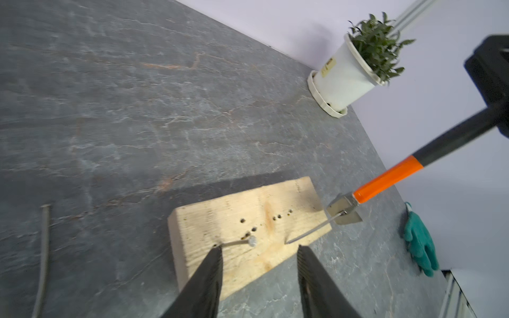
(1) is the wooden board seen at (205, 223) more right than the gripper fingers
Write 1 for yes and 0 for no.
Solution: 0
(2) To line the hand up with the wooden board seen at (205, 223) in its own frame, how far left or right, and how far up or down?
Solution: Left by 1.9 in, down by 1.5 in.
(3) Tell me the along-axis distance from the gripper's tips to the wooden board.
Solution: About 2.3 in.
